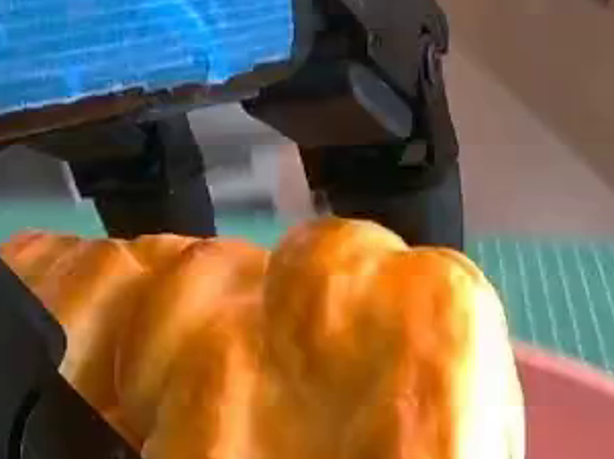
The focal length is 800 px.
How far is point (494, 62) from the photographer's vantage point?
2.23 meters

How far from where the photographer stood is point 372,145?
0.429 ft

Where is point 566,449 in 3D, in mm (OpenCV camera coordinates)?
(70, 59, 218)

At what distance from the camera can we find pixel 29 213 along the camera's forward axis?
17.32 inches

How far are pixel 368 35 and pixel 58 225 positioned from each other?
1.144ft

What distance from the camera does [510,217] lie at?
161.8 centimetres

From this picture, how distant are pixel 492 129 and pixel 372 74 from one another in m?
1.86

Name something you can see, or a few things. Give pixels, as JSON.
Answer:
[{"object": "bread", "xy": [309, 417]}]

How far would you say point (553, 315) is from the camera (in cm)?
37.8

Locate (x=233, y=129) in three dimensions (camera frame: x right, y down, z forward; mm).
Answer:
(-97, -132, 1051)

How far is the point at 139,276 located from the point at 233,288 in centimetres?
1.3

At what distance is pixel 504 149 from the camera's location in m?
1.83

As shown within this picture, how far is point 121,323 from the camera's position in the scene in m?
0.11

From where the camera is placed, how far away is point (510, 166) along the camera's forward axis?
5.825 ft
